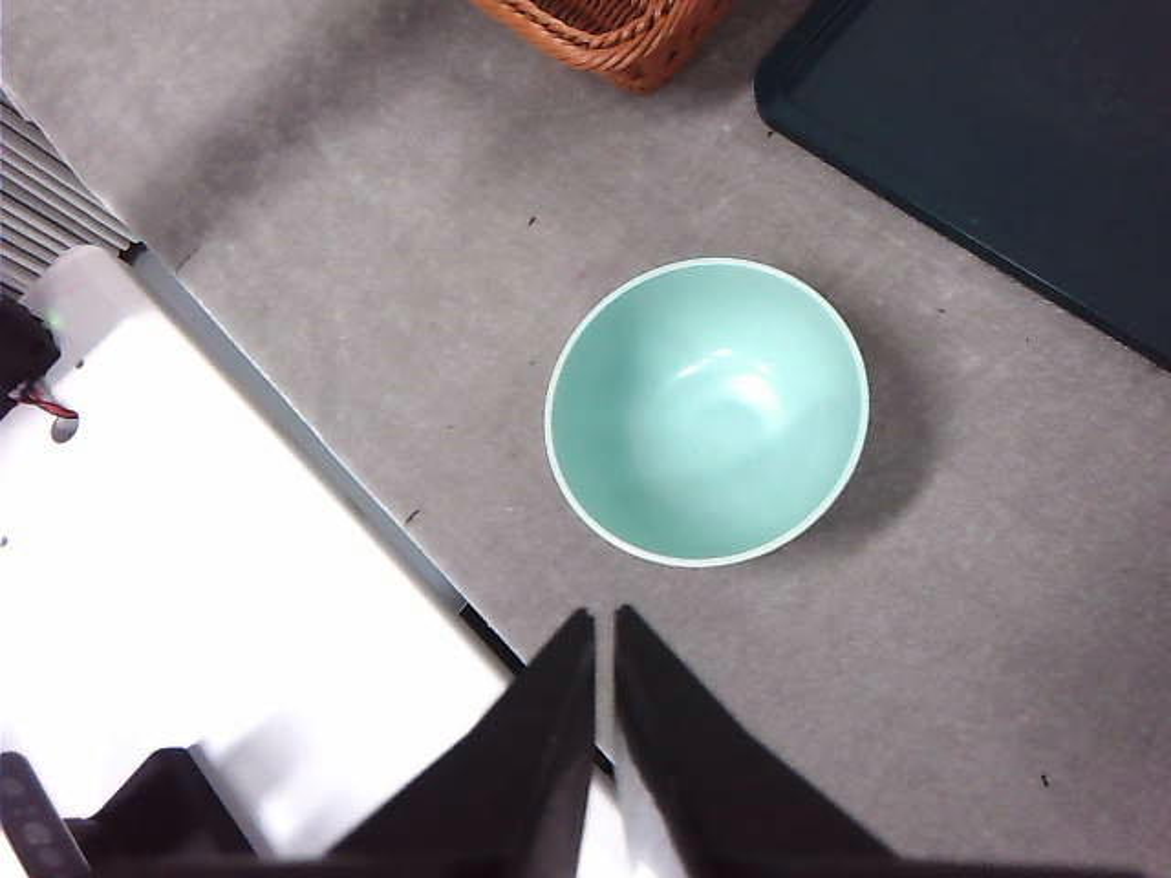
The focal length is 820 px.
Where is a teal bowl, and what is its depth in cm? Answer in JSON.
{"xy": [709, 401], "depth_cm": 35.3}
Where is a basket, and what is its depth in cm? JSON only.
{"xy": [635, 44], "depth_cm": 35.1}
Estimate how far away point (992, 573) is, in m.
0.309
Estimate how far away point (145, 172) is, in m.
0.507
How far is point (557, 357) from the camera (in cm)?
39.0
